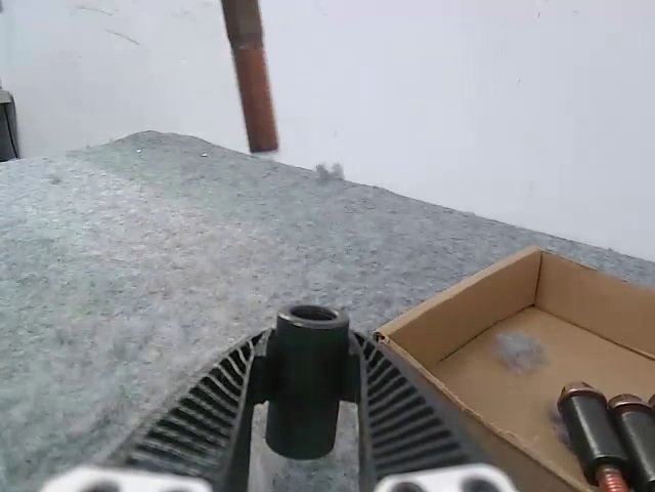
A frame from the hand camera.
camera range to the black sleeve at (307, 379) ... 115 millimeters.
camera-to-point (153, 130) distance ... 708 millimeters.
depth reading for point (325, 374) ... 116 millimeters.
